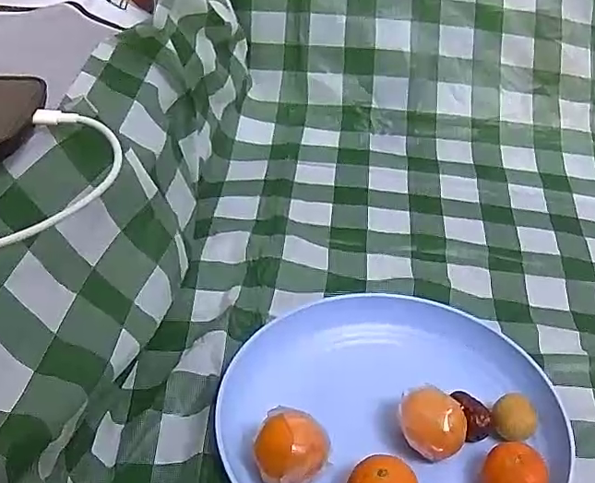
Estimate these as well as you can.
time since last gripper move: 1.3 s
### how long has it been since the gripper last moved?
1.3 s

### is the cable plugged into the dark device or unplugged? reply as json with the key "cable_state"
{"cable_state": "plugged in"}

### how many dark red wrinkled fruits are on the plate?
there is one dark red wrinkled fruit on the plate.

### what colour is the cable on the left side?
white

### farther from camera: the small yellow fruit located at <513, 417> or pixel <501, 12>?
Pixel <501, 12>.

